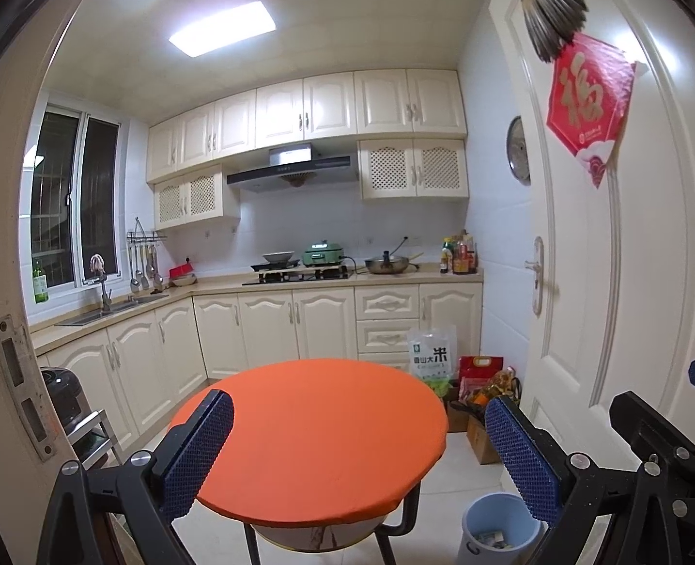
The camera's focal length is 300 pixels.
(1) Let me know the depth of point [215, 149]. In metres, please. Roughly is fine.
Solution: 2.32
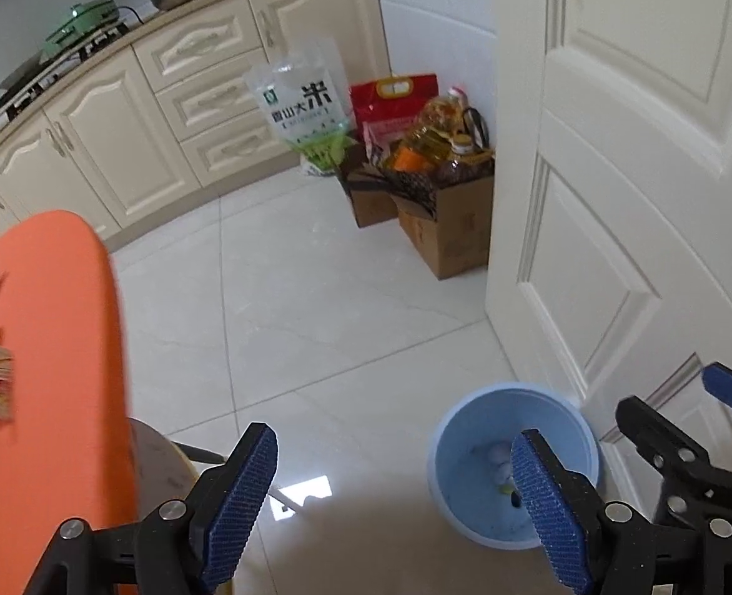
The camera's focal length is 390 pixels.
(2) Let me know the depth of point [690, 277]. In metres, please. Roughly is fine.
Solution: 0.23
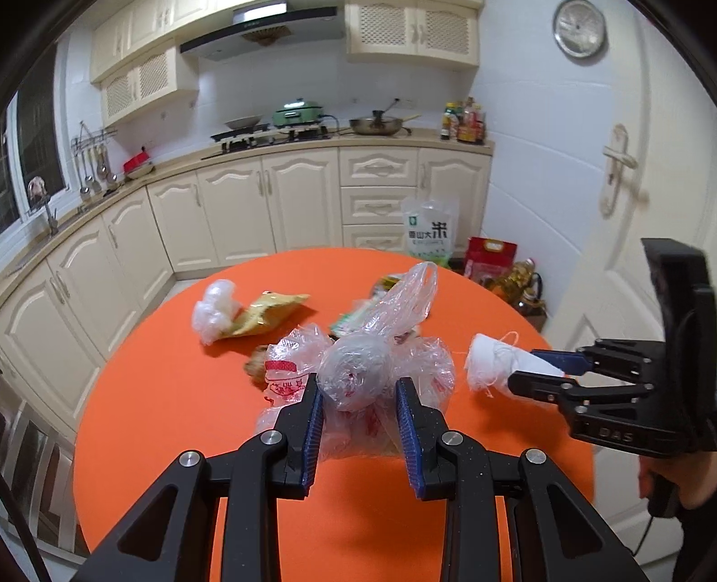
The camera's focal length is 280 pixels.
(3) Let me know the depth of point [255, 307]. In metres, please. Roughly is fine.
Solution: 0.36
